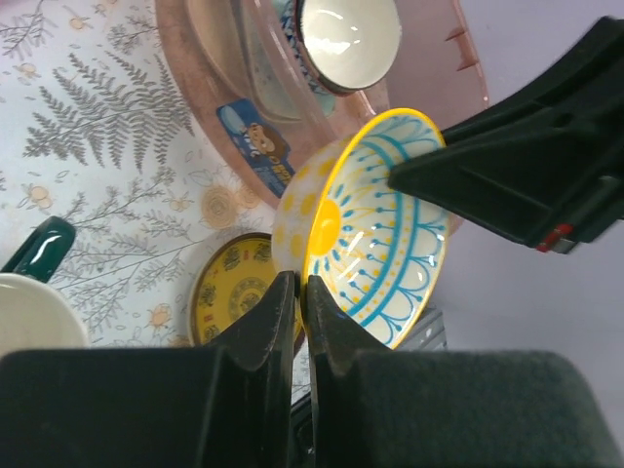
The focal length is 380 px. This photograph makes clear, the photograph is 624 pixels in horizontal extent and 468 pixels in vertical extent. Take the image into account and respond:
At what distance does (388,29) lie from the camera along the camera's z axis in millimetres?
389

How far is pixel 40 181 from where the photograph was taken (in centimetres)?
27.3

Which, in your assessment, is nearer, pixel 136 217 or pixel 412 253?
pixel 412 253

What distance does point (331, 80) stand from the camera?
36.6cm

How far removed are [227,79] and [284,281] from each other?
12.02 inches

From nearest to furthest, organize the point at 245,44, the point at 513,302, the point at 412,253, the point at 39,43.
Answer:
the point at 412,253 < the point at 39,43 < the point at 245,44 < the point at 513,302

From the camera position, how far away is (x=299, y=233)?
0.15m

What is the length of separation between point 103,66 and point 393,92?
0.44m

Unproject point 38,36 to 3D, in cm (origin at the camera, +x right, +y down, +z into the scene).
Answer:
(-19.6, -14.8, 27.8)

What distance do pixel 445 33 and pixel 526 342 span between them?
1.596ft

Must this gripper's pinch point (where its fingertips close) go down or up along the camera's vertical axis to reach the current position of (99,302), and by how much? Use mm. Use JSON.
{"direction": "down", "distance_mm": 33}

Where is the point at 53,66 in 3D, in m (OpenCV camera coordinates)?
(-0.189, -0.128, 0.283)

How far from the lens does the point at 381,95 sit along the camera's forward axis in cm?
61.5

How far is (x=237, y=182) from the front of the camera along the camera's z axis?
40.0 cm

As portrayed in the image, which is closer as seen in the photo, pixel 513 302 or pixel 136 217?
pixel 136 217

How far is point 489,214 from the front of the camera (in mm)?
204

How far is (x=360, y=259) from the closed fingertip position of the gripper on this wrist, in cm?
8.1

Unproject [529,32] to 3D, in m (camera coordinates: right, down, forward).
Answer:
(0.313, -0.284, 0.524)

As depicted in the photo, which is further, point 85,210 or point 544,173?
point 85,210

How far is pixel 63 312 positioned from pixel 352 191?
0.16 metres

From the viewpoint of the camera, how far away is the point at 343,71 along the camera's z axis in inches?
15.26

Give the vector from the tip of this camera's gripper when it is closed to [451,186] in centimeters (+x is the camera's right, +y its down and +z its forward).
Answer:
(7.8, -4.5, 5.0)

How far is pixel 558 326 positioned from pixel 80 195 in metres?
0.65

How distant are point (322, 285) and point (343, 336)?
0.142 feet

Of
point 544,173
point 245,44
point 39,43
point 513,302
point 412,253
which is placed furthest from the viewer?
point 513,302

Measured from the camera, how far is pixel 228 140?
0.38 m

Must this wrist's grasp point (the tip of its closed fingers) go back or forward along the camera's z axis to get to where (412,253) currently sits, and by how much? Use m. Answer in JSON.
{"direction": "forward", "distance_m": 0.072}
